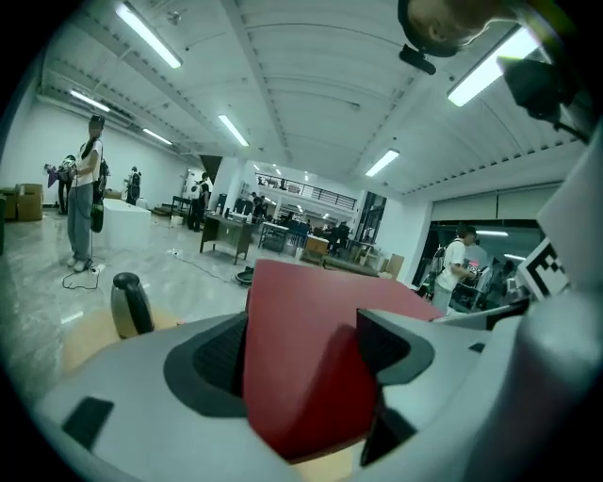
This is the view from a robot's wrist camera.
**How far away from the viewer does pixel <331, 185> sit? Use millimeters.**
4999 mm

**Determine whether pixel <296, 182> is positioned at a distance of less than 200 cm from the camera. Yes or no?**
no

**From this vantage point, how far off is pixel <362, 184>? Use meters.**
3.752 m

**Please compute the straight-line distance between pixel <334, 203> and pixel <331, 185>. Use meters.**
0.689 m

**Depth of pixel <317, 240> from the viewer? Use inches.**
151.5 in

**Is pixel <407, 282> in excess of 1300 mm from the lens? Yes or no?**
yes

